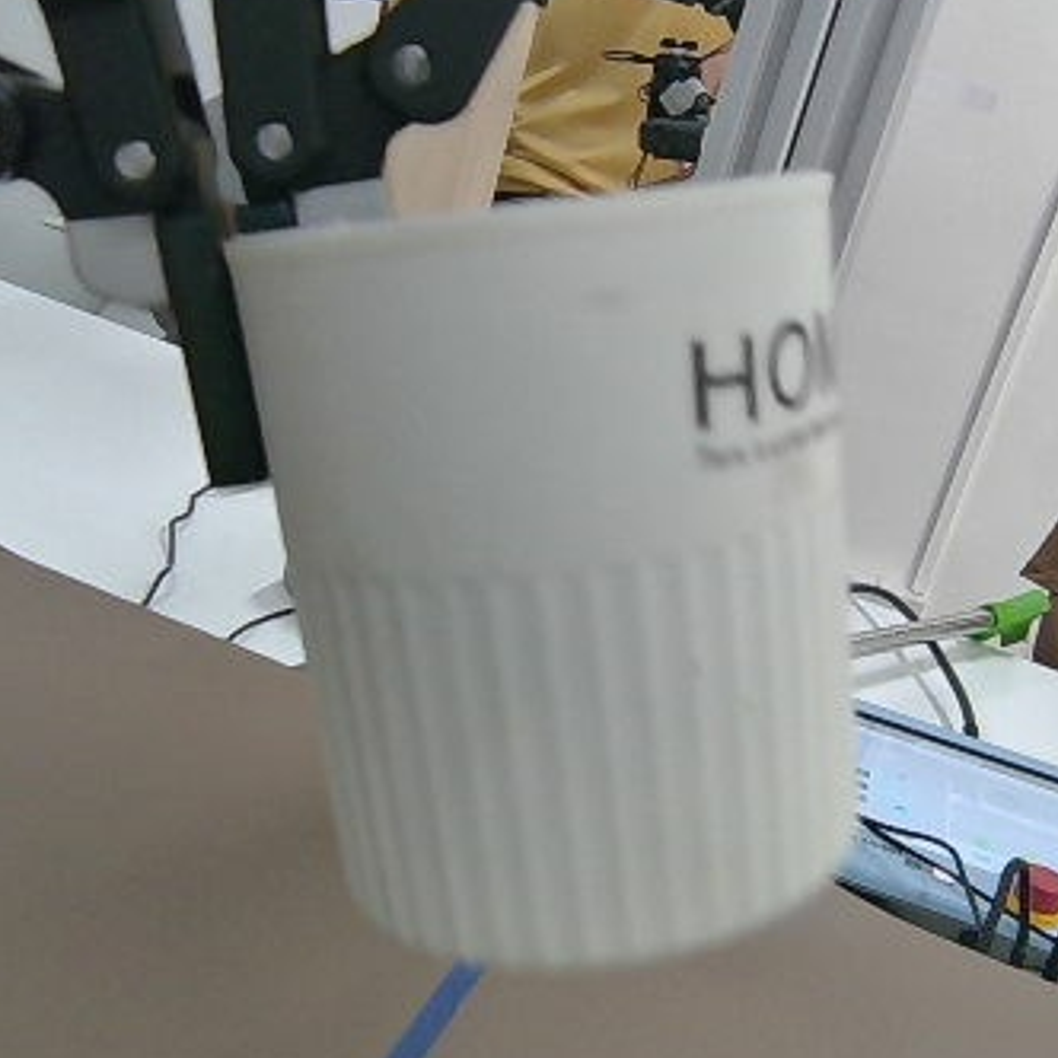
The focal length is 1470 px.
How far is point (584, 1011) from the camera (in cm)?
49.6
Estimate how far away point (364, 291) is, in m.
0.203
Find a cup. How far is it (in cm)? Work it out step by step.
Location: (552, 419)
Endpoints: (527, 205), (613, 959)
Span in pixels = sqrt((613 - 527)^2 + (959 - 205)^2) = 759 px
True span ≈ 11.4 cm
Distance = focal length * true span / span in pixels = 1470 * 11.4 / 759 = 22.1 cm
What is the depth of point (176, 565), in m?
0.973
